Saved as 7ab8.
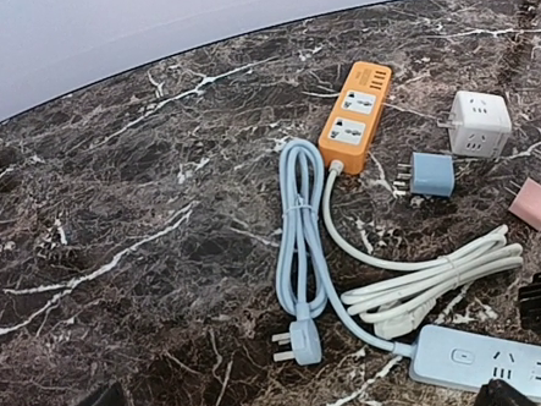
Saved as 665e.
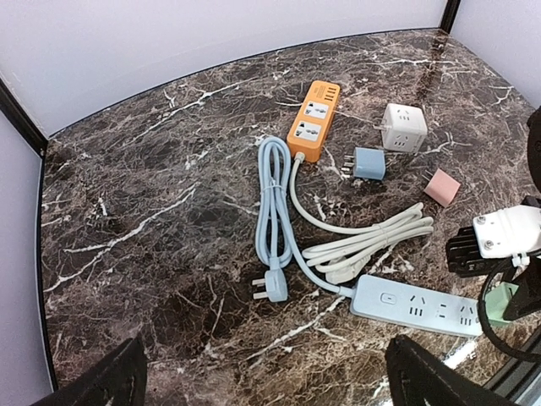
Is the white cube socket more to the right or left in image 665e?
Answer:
Right.
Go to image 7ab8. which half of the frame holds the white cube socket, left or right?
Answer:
Right.
